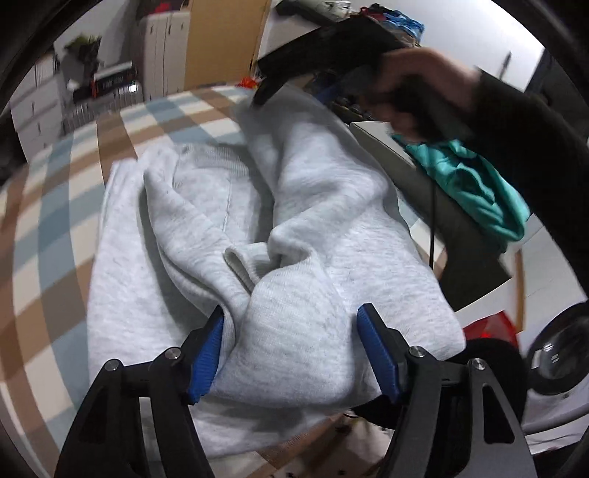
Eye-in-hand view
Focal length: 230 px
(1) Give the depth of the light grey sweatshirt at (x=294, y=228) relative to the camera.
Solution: Roughly 117 mm.
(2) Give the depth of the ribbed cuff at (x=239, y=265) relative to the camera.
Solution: Roughly 118 mm.
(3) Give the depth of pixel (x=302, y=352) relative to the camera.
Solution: Roughly 87 mm.
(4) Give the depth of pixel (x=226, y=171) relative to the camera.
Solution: Roughly 210 mm.
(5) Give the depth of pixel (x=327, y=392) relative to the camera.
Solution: Roughly 86 mm.
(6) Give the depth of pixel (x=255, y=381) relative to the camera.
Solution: Roughly 84 mm.
